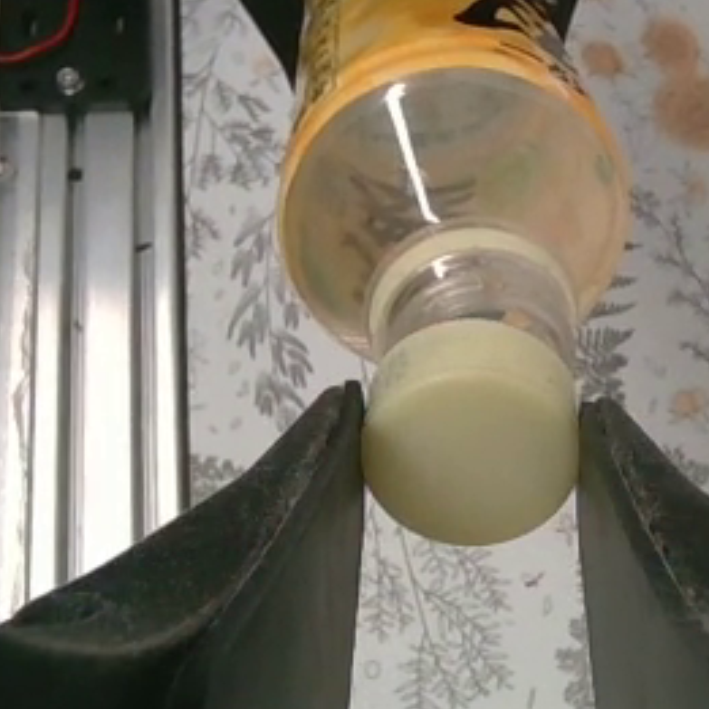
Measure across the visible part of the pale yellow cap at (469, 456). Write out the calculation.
True size: about 3.1 cm
Endpoints: (469, 319), (469, 544)
Size in the image = 544 - 319 = 225 px
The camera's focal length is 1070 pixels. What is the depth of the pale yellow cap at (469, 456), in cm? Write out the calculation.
Distance = focal length * true size / size in the image = 1070 * 3.1 / 225 = 14.7 cm
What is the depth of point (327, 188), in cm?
17.1
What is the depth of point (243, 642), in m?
0.072
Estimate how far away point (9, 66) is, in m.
0.496
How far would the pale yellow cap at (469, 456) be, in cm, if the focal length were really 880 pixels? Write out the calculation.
Distance = focal length * true size / size in the image = 880 * 3.1 / 225 = 12.1 cm
